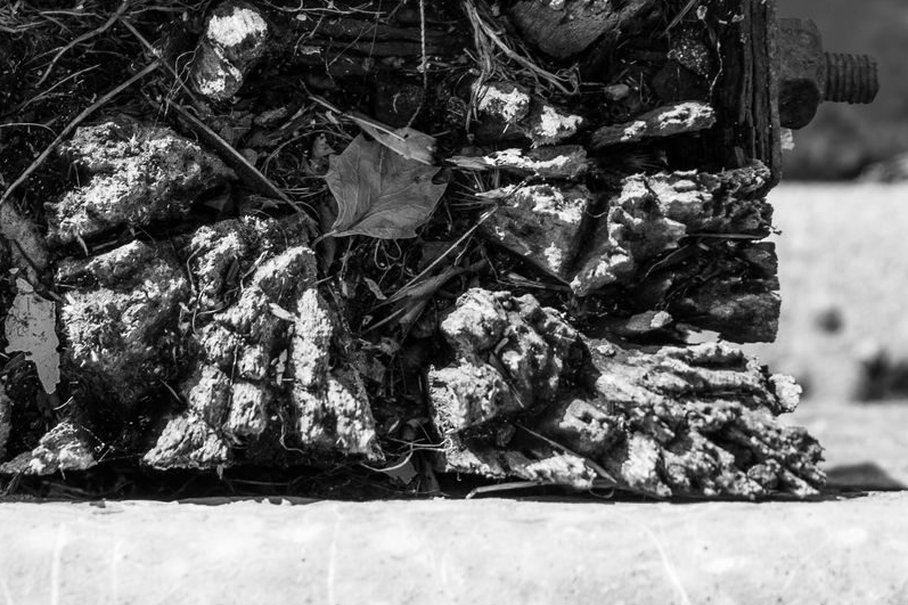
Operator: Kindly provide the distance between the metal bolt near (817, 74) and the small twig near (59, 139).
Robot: Around 20.3cm.
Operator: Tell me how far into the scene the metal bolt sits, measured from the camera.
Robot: Around 53.2cm.
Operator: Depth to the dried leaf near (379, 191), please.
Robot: Around 49.7cm.
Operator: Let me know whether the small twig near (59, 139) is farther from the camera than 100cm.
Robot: No.
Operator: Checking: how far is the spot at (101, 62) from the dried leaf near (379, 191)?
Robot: Around 7.8cm.
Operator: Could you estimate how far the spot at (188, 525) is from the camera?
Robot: Around 43.8cm.
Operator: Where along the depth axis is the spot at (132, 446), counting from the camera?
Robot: Around 48.0cm.
